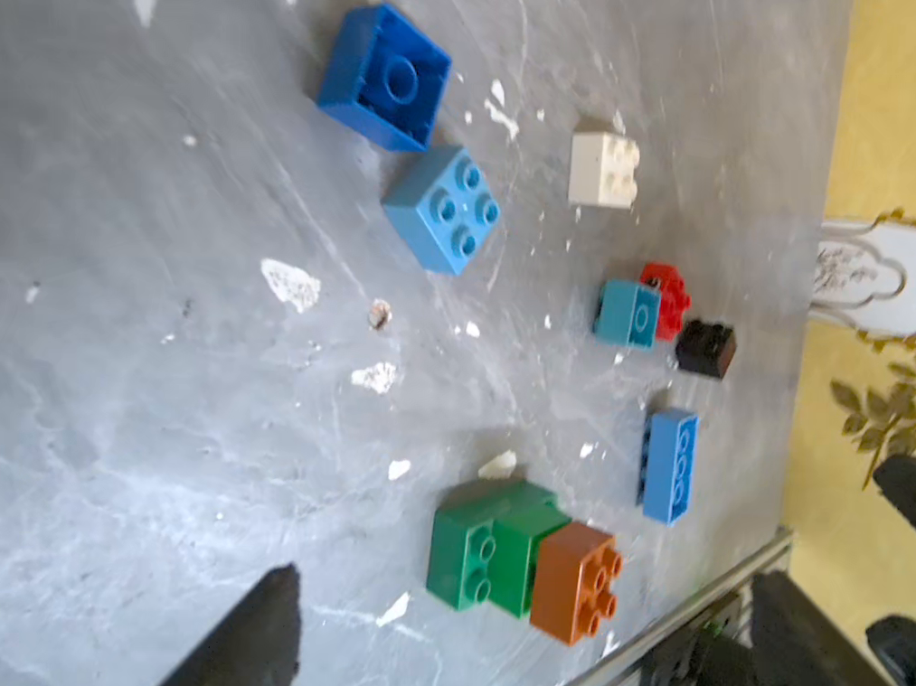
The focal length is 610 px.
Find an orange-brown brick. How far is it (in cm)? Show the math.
Location: (580, 562)
Edge pixels: (536, 578), (610, 588)
Size in the image = sqrt((610 - 536)^2 + (588 - 578)^2) = 75 px
Actual size ≈ 2.9 cm
Depth = focal length * actual size / size in the image = 610 * 2.9 / 75 = 23.6 cm
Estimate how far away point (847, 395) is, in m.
0.744
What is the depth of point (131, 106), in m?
0.150
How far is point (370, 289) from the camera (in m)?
0.212
